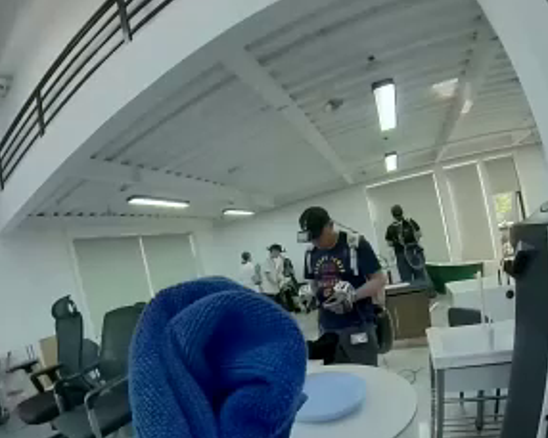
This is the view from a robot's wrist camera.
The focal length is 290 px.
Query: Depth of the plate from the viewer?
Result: 0.68 m
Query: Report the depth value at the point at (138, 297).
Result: 5.12 m
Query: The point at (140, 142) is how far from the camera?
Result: 2.95 m
